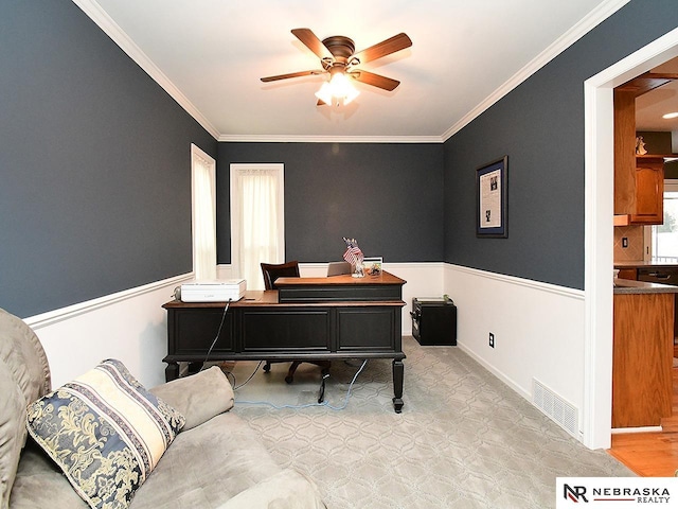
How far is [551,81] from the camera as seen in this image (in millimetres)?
2672

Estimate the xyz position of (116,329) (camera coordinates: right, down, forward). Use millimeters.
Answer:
(-1466, 491, 2422)

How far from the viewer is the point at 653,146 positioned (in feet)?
16.4

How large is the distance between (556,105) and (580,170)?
1.83 ft

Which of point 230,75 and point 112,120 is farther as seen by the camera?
point 230,75

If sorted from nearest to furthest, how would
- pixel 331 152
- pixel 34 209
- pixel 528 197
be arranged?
pixel 34 209, pixel 528 197, pixel 331 152

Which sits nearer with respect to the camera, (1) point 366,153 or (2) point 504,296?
(2) point 504,296

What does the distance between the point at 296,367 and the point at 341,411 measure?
0.81 m

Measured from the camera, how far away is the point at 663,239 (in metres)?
5.88

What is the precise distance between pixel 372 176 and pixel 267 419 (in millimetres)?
3404

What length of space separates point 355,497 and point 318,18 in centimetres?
272

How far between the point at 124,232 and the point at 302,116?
7.81 ft

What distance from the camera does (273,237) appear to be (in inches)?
198

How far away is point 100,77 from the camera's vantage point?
88.0 inches

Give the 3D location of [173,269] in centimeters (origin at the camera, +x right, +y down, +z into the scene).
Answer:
(-152, 14, 339)

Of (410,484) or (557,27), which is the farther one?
(557,27)

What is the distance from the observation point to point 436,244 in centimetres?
512

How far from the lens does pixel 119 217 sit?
7.98 ft

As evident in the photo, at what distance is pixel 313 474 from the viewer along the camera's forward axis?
2029 mm

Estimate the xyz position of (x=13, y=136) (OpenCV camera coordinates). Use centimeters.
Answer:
(-140, -51, 158)

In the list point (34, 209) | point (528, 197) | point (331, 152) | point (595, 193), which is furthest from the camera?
point (331, 152)

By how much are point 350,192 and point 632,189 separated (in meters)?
3.16

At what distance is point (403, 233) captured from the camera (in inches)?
201
